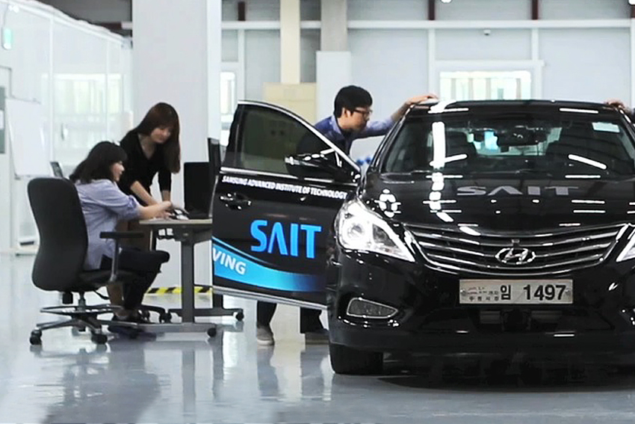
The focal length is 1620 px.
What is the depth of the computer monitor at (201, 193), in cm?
938.3
